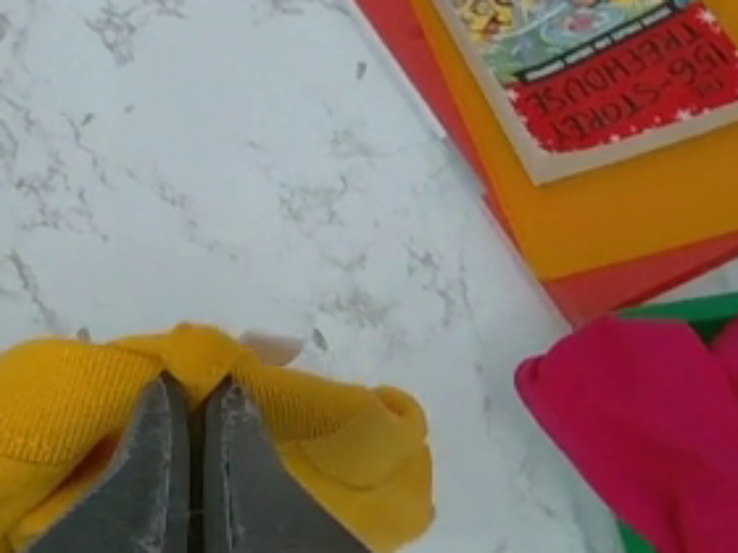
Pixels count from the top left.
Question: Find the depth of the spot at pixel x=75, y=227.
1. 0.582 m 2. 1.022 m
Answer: 1

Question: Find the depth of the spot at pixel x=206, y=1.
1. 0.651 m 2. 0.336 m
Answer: 1

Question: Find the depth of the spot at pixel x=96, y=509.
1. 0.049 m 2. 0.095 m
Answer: 2

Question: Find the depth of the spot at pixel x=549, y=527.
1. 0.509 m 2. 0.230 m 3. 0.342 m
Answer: 1

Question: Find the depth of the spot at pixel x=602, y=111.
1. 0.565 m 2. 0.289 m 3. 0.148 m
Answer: 1

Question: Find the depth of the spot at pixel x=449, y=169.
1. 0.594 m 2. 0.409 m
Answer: 1

